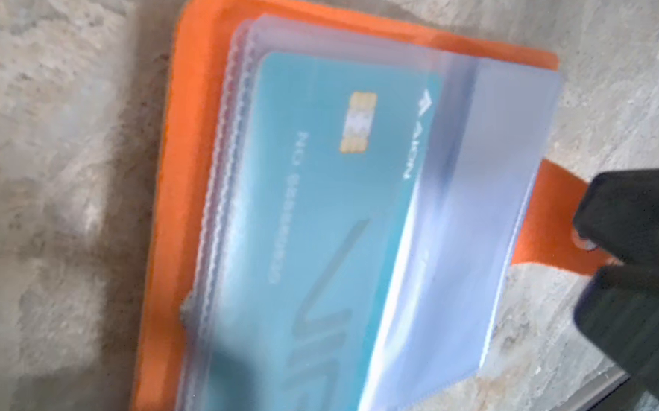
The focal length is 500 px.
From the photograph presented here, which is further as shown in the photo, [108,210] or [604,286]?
[604,286]

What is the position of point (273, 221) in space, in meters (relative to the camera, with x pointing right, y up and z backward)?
(-0.011, -0.003, -0.089)

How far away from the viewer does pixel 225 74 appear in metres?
0.074

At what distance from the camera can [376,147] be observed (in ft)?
0.347

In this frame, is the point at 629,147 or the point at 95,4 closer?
the point at 95,4

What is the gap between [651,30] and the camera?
9.68 inches

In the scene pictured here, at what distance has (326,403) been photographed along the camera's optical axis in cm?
12.3

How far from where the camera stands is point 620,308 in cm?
11.2

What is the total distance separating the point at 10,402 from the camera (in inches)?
3.06

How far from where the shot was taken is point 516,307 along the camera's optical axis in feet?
0.782

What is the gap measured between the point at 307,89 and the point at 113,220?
0.130 ft

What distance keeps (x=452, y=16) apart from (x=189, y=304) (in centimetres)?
9.8

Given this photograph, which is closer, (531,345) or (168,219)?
(168,219)

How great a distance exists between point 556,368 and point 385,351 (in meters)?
0.201

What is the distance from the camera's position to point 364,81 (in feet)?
0.316

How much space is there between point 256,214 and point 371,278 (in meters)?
0.043

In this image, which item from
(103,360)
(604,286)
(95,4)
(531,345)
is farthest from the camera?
(531,345)

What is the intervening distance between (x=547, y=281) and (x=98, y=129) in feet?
0.742

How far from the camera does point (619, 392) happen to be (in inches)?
15.77

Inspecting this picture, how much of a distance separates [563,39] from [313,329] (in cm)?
13.6

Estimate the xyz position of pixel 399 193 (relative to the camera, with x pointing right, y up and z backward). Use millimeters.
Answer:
(14, 3, -119)

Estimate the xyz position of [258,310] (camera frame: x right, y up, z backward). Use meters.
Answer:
(-0.014, -0.018, -0.094)

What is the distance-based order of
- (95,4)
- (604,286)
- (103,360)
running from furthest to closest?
1. (604,286)
2. (103,360)
3. (95,4)
